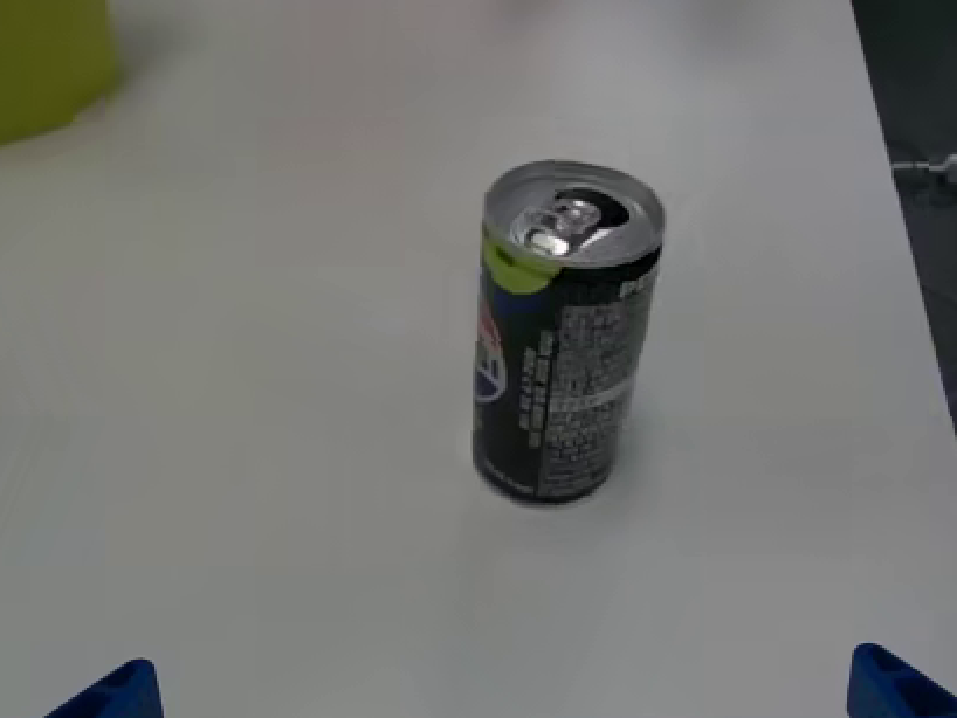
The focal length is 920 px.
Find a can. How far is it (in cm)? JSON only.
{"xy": [565, 293], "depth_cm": 25.1}
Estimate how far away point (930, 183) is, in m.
2.083
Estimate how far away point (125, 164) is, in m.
0.448
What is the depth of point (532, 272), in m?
0.251
